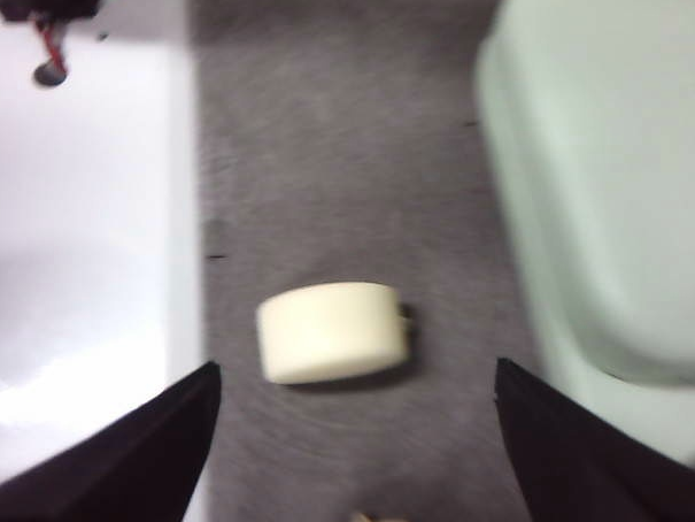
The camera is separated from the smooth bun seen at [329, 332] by 8.2 in.
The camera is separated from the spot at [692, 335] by 6.1 in.
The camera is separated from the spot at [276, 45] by 12.0 in.
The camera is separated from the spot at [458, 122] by 11.1 in.
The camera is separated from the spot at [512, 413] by 4.3 in.
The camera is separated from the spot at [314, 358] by 8.1 in.
